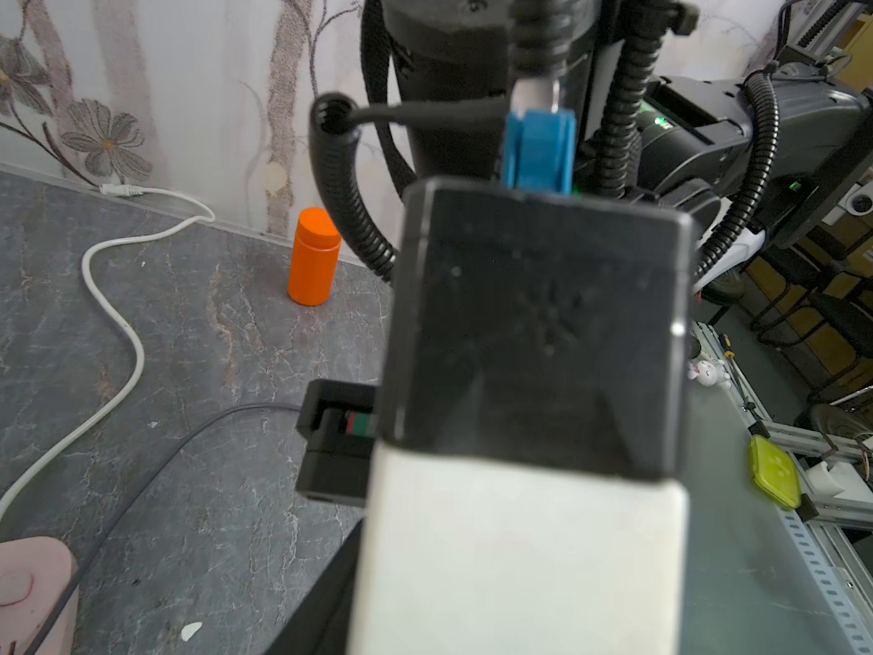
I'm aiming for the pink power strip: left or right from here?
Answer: left
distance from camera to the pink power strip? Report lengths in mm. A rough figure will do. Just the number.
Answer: 257
